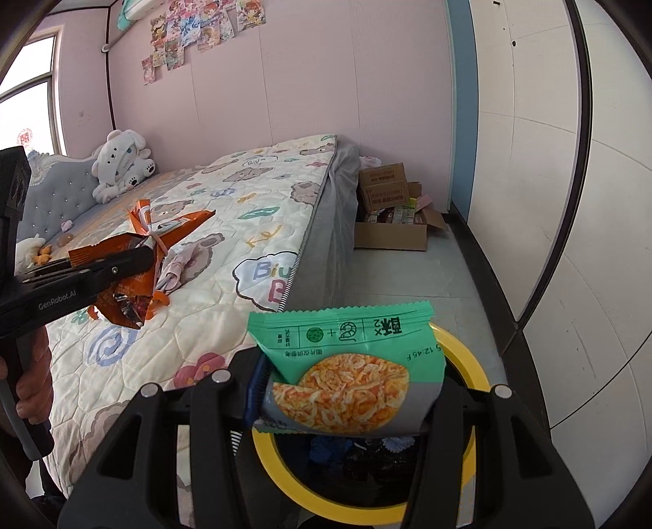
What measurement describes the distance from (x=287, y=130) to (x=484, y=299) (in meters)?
1.545

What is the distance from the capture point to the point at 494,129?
2.495 feet

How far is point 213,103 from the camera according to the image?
1.423 meters

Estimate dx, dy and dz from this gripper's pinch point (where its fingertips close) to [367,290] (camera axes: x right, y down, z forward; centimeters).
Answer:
(18.9, 9.0, 104.4)

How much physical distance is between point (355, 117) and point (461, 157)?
69.9 cm

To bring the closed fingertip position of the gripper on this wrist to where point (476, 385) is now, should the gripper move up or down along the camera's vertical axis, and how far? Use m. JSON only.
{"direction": "down", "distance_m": 0.107}

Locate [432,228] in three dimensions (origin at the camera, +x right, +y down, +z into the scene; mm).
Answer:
(723, -248, 1603)

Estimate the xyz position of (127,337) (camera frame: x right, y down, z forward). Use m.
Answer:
(-0.306, 0.113, 0.280)

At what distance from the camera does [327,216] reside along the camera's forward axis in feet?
2.065

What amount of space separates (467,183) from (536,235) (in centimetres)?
74.0

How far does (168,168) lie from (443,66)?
7.514 ft

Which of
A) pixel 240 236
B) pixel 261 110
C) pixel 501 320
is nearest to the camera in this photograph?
pixel 240 236

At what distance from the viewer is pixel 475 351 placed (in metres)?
0.818

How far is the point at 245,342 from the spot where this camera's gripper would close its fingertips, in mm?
197

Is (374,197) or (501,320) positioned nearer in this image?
(501,320)

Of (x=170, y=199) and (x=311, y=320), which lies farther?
(x=170, y=199)

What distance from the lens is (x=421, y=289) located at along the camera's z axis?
1144mm

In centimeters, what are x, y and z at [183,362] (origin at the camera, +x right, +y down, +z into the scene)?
(-17.8, 12.2, 25.6)

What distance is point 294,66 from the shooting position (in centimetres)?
122.0

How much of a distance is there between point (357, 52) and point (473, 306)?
156.7 centimetres

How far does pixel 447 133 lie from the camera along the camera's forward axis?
130.7cm

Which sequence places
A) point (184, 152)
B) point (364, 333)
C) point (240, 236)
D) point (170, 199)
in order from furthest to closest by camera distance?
1. point (184, 152)
2. point (170, 199)
3. point (240, 236)
4. point (364, 333)

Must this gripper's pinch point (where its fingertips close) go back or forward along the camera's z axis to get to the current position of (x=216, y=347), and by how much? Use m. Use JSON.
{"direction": "forward", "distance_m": 0.149}

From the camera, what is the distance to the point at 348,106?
1.341m

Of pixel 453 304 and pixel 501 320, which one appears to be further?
pixel 453 304

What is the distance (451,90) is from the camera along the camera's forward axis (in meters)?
1.125

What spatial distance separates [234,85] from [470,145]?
1.560m
